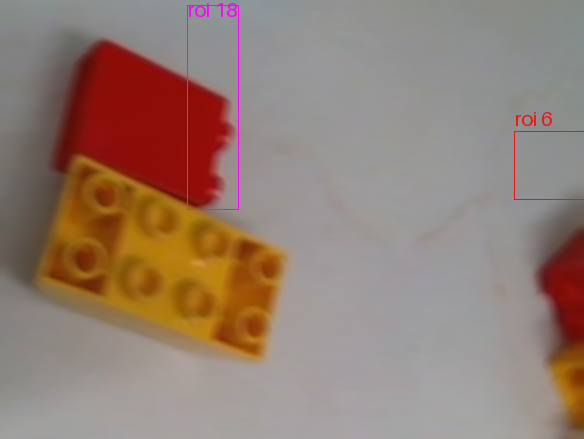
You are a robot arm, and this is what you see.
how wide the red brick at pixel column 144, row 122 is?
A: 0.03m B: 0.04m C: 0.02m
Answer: B: 0.04m
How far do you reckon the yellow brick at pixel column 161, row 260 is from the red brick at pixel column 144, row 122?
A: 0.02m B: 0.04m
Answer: B: 0.04m
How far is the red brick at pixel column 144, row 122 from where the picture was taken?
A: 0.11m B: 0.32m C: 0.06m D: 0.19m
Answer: D: 0.19m
